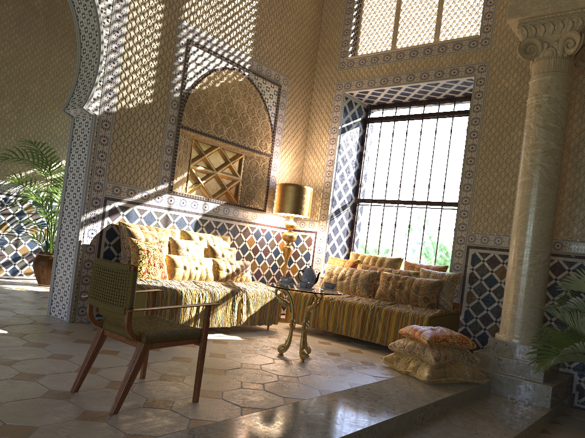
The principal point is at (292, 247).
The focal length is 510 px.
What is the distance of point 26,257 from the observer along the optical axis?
11844 mm

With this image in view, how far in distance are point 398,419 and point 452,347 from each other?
2084 millimetres

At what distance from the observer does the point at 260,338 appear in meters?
8.15

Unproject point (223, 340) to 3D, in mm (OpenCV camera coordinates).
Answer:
(-1050, 1408, 7649)

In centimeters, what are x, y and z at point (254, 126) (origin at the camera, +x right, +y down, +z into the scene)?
(-76, -240, 1006)

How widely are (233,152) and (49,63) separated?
5391mm

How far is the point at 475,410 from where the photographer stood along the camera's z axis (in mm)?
6193

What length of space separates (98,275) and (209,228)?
5.04 meters

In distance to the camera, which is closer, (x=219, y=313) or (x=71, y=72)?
(x=219, y=313)

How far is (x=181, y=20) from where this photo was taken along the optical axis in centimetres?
852

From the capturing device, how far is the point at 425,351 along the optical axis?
6.67 metres

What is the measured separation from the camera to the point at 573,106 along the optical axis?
8.00 m

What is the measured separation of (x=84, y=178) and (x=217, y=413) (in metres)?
4.64

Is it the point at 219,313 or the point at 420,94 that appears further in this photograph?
the point at 420,94

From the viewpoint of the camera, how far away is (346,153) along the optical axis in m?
11.1

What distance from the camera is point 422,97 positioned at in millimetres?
10555

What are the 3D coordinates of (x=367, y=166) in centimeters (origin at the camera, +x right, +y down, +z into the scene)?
(176, -190, 1185)

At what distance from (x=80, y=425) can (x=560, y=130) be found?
723 cm

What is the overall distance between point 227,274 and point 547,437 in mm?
5296

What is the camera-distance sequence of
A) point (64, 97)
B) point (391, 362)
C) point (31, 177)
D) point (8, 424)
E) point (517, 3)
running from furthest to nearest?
point (64, 97) → point (31, 177) → point (517, 3) → point (391, 362) → point (8, 424)

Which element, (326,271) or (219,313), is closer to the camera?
(219,313)

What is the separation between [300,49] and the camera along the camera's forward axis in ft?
35.9

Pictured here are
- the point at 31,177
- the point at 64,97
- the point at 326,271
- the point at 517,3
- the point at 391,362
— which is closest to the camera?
the point at 391,362
